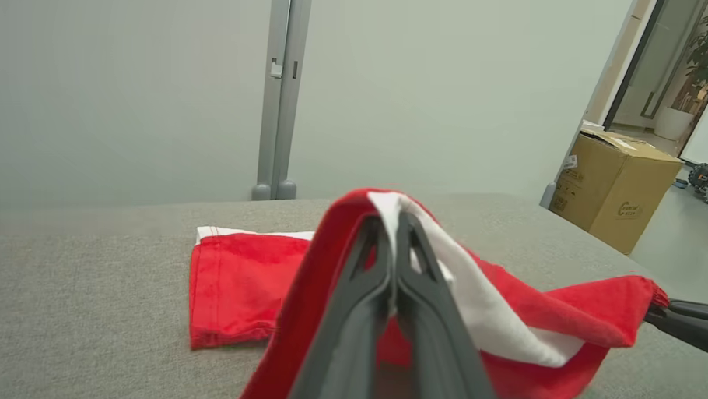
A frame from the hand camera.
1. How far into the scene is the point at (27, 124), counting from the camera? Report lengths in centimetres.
59.0
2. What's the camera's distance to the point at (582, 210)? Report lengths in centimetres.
117.2
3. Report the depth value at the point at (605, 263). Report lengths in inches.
20.2
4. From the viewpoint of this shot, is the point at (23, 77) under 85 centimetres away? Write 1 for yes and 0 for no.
1
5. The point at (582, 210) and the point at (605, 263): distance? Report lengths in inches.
30.0
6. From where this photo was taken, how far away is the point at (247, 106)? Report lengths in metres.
0.714
